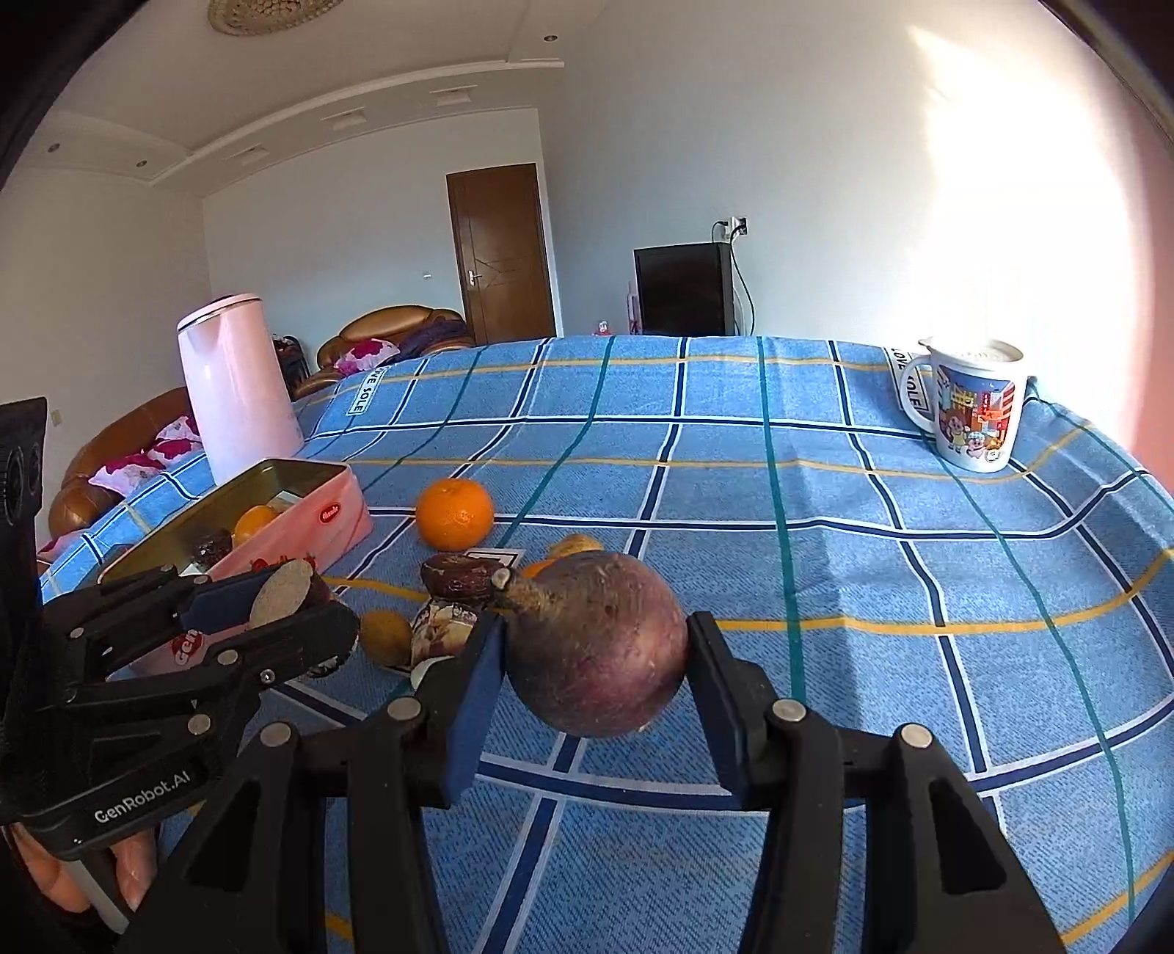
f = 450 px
Input: The dark brown fruit seen at (596,641) — how wide is it in reality? A rough figure will do. Don't use digits.
Output: Four centimetres.
Input: Need the closer of the larger orange seen at (454,508) and the dark brown fruit seen at (596,641) to the camera.
Output: The dark brown fruit.
